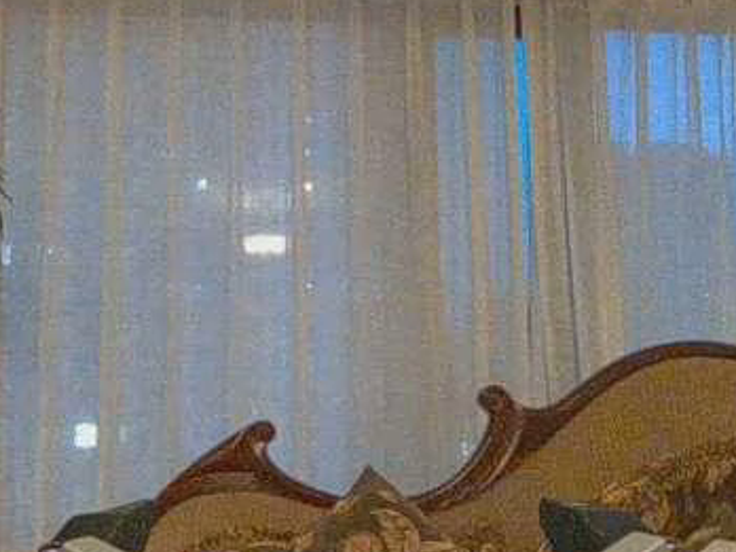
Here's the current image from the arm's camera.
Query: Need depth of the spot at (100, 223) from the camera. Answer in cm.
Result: 257.5 cm
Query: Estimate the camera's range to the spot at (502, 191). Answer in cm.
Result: 278.6 cm
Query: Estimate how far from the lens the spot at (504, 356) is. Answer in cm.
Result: 271.1 cm
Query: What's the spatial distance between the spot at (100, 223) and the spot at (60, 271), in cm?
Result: 19.6 cm
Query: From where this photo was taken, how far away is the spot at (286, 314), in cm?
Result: 265.0 cm
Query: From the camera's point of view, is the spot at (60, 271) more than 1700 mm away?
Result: Yes
